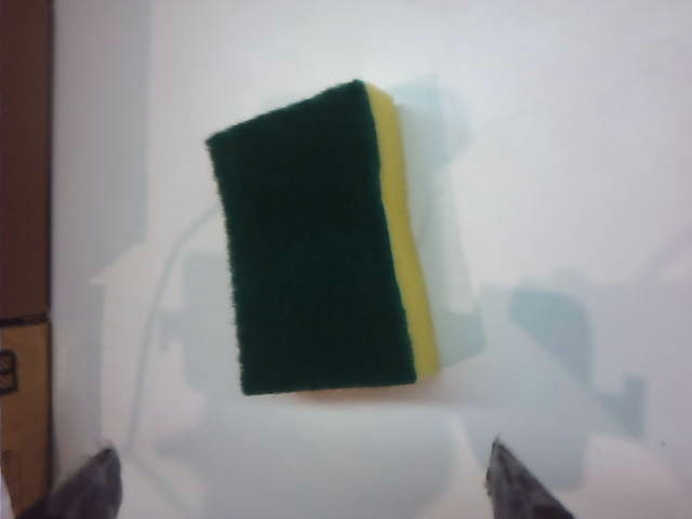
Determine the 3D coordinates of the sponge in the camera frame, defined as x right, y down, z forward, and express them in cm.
-0.7, 2.0, 17.6
